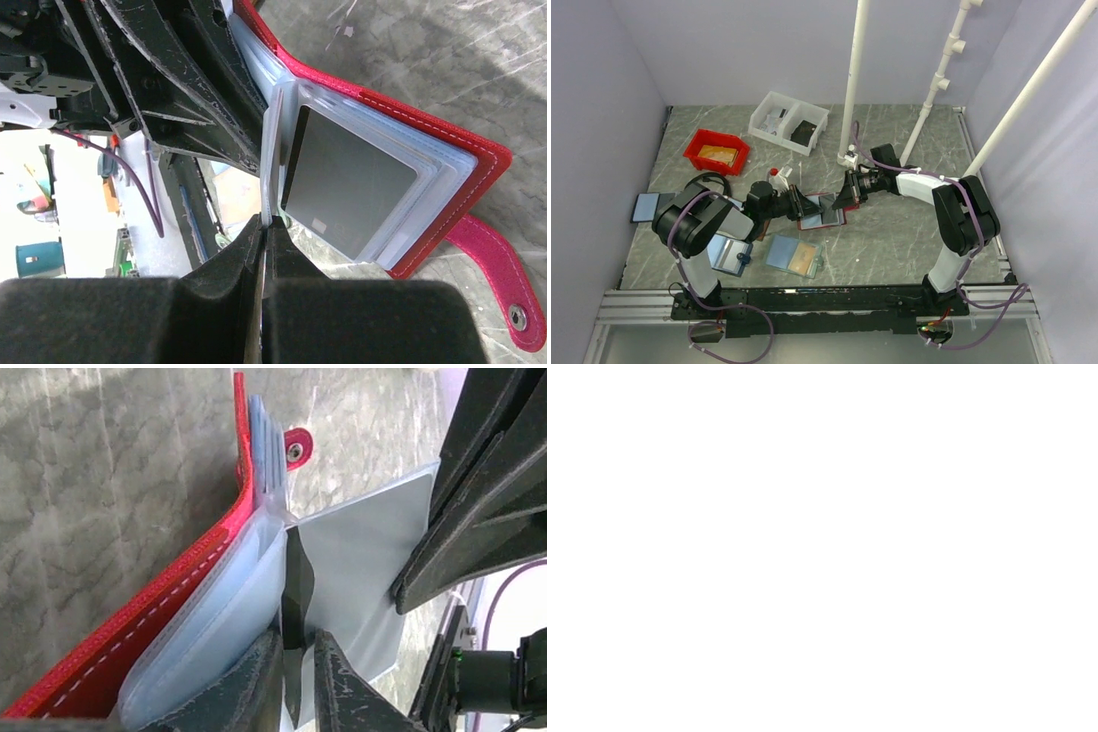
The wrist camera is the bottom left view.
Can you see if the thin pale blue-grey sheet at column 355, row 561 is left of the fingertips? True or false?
false

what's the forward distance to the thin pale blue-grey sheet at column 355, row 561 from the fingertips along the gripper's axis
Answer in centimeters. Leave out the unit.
1.8

